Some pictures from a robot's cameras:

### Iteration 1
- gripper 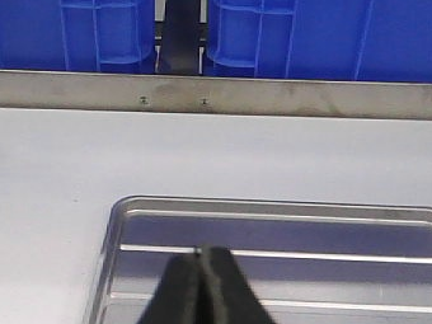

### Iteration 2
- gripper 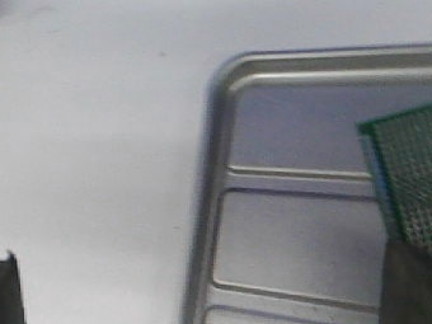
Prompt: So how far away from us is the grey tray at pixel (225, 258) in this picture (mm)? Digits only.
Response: 234

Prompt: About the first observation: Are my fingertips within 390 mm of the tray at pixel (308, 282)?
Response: yes

